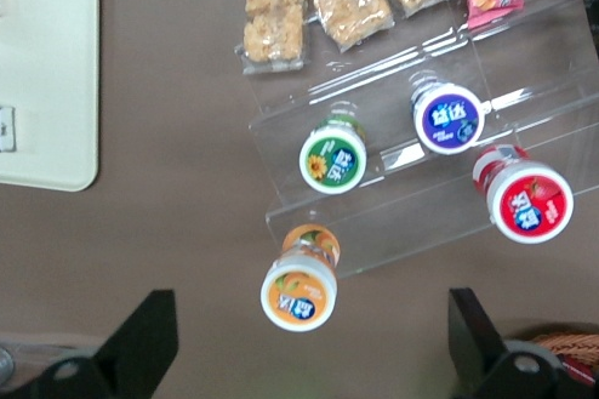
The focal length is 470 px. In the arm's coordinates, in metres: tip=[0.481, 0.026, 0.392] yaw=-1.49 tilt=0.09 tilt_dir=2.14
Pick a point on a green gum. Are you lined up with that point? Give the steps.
Green gum: pixel (332, 157)
Spot straight below the gripper: (358, 150)
Gap right in the picture ≈ -0.021 m
Gap up in the picture ≈ -0.006 m
Picture right, in the arm's axes = (cos(yaw), sin(yaw)) = (cos(-1.49), sin(-1.49)) = (0.081, -0.997)
Picture up, in the arm's axes = (-sin(yaw), cos(yaw)) = (0.997, 0.081)
Move = gap right × picture right + gap up × picture up = -0.021 × (0.081, -0.997) + (-0.006) × (0.997, 0.081) = (-0.008, 0.020) m
New position = tip + move = (0.481, 0.026) + (-0.008, 0.020) = (0.473, 0.046) m
Distance to move = √((-0.008)² + 0.020²) = 0.022 m
Lined up (within 0.02 m)? 0.022 ≥ 0.02, so no
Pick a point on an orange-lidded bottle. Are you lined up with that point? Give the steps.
Orange-lidded bottle: pixel (301, 286)
Spot straight below the gripper: (358, 150)
Gap right in the picture ≈ -0.038 m
Gap up in the picture ≈ -0.087 m
Picture right, in the arm's axes = (cos(yaw), sin(yaw)) = (cos(-1.49), sin(-1.49)) = (0.081, -0.997)
Picture up, in the arm's axes = (-sin(yaw), cos(yaw)) = (0.997, 0.081)
Move = gap right × picture right + gap up × picture up = -0.038 × (0.081, -0.997) + (-0.087) × (0.997, 0.081) = (-0.090, 0.031) m
New position = tip + move = (0.481, 0.026) + (-0.090, 0.031) = (0.391, 0.057) m
Distance to move = √((-0.090)² + 0.031²) = 0.095 m
Lined up (within 0.02 m)? 0.095 ≥ 0.02, so no
